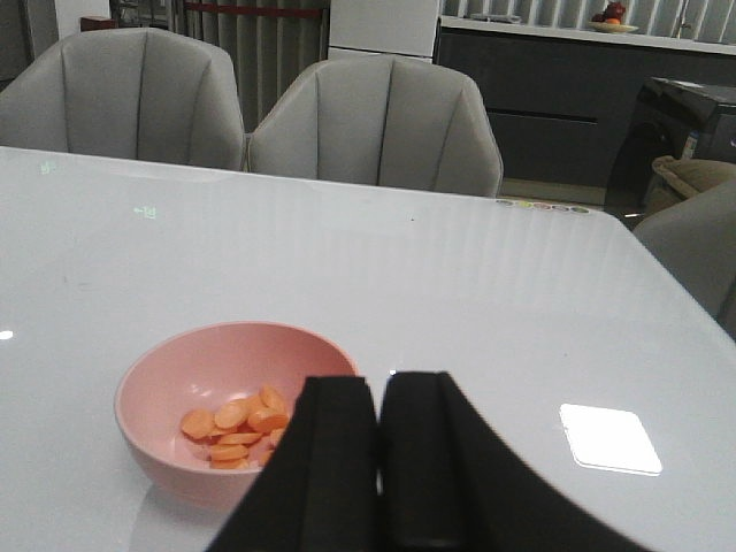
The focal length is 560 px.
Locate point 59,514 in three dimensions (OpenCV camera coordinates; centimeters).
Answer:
(-16.7, 13.4, 30.3)

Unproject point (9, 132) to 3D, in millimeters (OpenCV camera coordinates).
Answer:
(-675, -244, 1058)

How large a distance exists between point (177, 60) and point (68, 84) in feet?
0.709

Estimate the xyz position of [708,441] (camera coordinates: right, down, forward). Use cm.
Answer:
(24.3, 12.8, 41.0)

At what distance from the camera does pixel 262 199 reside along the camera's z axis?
2.537 feet

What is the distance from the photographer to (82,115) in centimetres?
112.9

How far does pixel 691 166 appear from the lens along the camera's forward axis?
5.090 feet

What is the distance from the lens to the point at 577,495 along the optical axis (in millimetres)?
353

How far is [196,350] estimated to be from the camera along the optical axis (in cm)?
37.2

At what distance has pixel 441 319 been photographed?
0.526 m

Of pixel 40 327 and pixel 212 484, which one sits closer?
pixel 212 484

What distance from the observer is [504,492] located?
0.077 m

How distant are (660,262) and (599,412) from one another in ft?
1.129

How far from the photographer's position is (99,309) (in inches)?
19.22

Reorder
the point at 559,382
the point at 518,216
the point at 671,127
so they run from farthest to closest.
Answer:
the point at 671,127 > the point at 518,216 > the point at 559,382

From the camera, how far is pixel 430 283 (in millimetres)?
590

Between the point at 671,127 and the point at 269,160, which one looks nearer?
the point at 269,160

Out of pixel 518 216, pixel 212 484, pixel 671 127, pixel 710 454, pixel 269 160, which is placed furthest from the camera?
pixel 671 127

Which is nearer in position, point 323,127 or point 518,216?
point 518,216

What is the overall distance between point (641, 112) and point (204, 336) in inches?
82.21

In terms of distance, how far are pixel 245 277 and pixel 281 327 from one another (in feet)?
0.624

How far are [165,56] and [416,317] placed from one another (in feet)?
2.918

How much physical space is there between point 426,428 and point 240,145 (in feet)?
3.332
